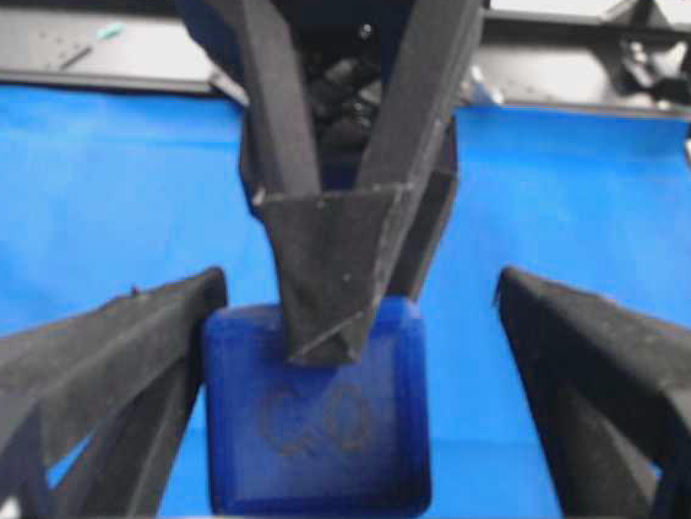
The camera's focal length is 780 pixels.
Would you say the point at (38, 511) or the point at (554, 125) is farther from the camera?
The point at (554, 125)

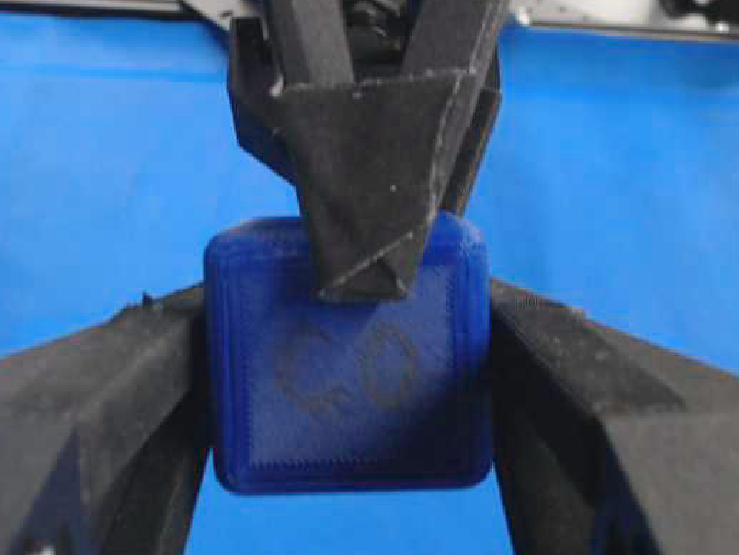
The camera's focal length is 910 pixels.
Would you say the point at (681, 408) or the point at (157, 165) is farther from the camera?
The point at (157, 165)

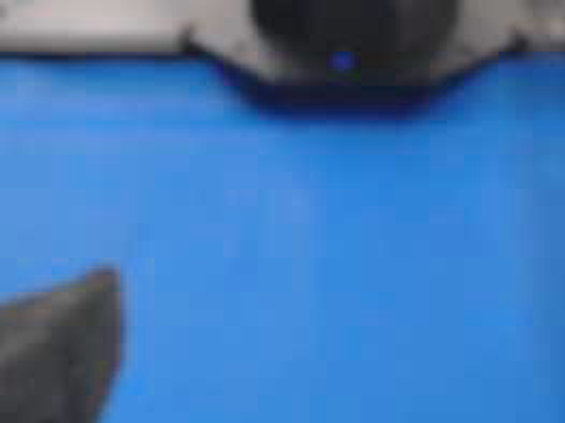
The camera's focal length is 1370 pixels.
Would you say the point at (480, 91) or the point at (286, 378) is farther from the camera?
The point at (480, 91)

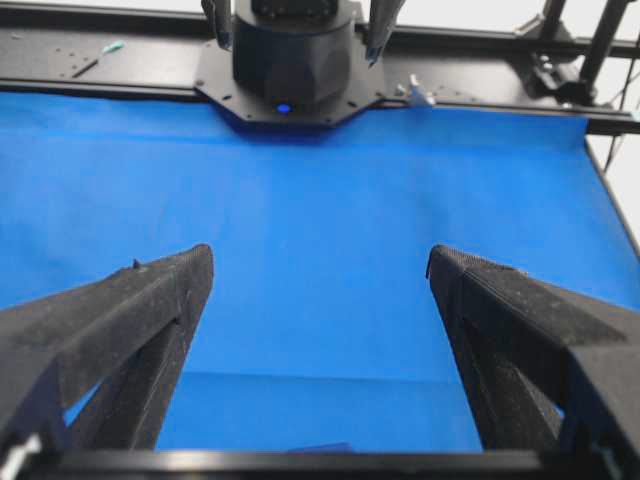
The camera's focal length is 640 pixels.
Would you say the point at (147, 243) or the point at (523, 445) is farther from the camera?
The point at (147, 243)

